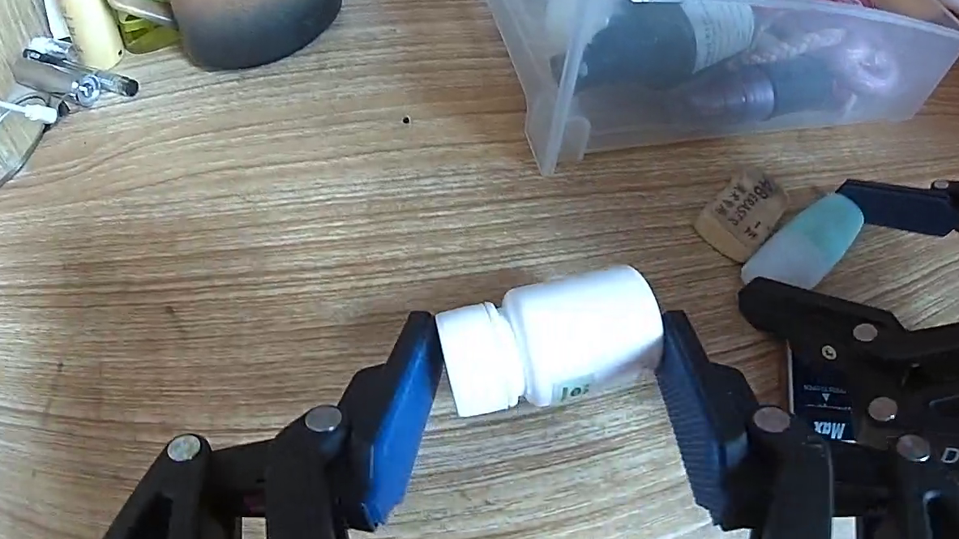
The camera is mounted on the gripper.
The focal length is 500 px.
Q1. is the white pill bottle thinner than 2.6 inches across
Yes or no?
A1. Yes

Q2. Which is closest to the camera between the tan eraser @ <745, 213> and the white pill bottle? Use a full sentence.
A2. Of the white pill bottle and the tan eraser @ <745, 213>, the one nearer the lens is the white pill bottle.

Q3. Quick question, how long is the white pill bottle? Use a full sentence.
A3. The overall length of the white pill bottle works out to 1.9 inches.

